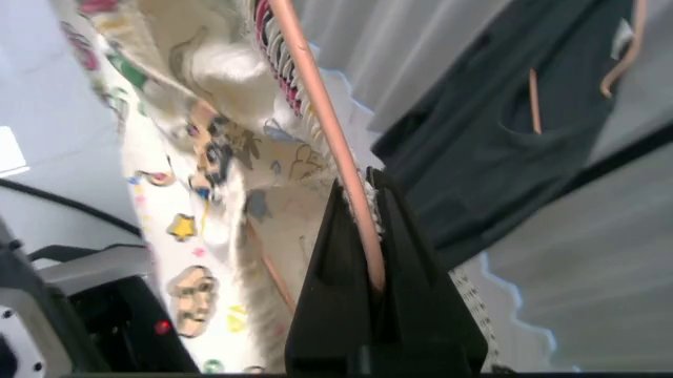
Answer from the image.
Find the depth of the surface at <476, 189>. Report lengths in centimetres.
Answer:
41.4 cm, roughly.
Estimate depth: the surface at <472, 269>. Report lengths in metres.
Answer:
About 1.417 m.
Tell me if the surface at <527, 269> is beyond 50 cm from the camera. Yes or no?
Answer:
yes
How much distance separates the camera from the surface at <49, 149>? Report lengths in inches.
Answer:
I'd estimate 41.6 in.
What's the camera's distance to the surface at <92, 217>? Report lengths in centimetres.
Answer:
The depth is 100.8 cm.
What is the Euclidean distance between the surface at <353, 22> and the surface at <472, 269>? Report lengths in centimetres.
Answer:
That's roughly 116.1 cm.
